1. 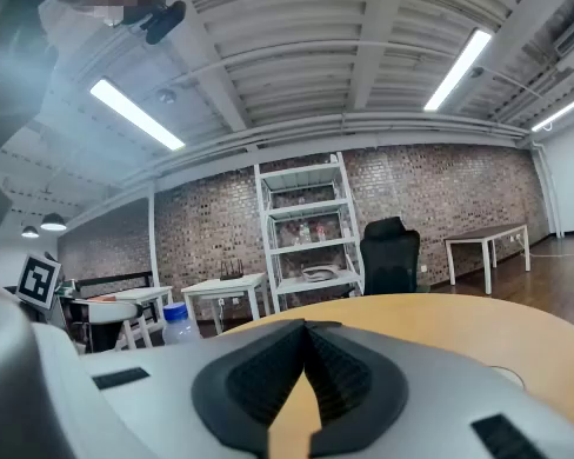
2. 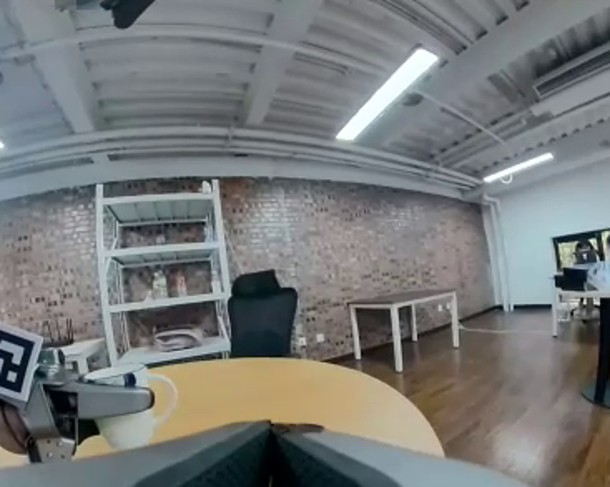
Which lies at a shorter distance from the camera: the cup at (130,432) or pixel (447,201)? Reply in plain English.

Weighing the cup at (130,432) against pixel (447,201) for camera distance, the nearer is the cup at (130,432).

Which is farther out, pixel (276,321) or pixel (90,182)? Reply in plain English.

Of pixel (276,321) and pixel (90,182), the one farther from the camera is pixel (90,182).

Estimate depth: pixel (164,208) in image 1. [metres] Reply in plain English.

The picture puts pixel (164,208) in image 1 at a depth of 2.72 m.

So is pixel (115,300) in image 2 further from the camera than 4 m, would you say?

No.

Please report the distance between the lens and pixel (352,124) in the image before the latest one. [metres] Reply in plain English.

The camera depth at pixel (352,124) in the image before the latest one is 2.02 m.

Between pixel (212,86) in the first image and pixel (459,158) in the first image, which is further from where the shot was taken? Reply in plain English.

Checking pixel (459,158) in the first image against pixel (212,86) in the first image, the farther from the camera turns out to be pixel (459,158) in the first image.

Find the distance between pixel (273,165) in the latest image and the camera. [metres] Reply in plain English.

The camera sees pixel (273,165) in the latest image at a depth of 2.89 m.

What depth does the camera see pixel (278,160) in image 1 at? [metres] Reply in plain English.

Measured from the camera, pixel (278,160) in image 1 is 2.49 m away.

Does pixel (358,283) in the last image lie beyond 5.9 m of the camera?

No.

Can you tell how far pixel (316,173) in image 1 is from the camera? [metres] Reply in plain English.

Relative to the camera, pixel (316,173) in image 1 sits at a depth of 1.91 m.

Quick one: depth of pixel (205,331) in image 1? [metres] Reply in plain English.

By my estimate, pixel (205,331) in image 1 is 2.20 m from the camera.

